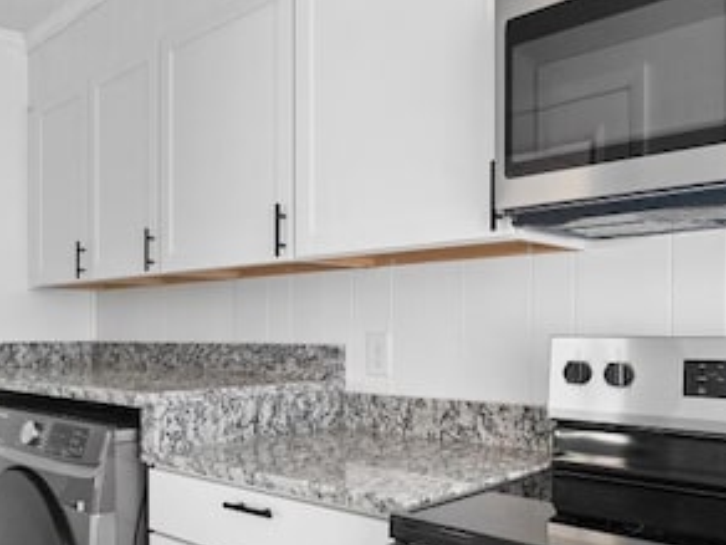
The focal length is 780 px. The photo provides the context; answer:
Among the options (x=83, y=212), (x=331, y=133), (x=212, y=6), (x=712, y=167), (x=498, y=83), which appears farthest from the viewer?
(x=83, y=212)

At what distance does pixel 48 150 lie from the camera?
285cm

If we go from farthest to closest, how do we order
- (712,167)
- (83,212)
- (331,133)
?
1. (83,212)
2. (331,133)
3. (712,167)

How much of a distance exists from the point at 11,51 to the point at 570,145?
2.48m

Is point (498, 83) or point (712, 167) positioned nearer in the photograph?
point (712, 167)

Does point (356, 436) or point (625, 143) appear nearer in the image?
point (625, 143)

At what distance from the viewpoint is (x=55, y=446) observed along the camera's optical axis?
1.74m

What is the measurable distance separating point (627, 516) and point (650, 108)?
63cm

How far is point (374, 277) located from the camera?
2.12m

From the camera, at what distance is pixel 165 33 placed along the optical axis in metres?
2.31

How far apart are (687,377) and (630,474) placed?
196 mm

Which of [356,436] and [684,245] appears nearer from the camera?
[684,245]

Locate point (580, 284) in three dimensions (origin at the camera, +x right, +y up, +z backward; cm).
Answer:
(45, -3, -174)

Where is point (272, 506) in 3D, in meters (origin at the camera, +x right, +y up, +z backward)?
(-0.18, -0.44, -1.43)

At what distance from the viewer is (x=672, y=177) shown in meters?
1.25

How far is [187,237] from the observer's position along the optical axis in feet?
7.18

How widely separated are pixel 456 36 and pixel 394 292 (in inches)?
27.8

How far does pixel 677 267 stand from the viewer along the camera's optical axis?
162 cm

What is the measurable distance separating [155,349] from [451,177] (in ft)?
5.28

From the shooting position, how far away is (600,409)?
1.50 meters

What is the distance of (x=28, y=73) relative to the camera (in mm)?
3034

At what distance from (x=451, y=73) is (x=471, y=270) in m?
0.51

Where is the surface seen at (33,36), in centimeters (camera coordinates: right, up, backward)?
(-131, 93, -298)
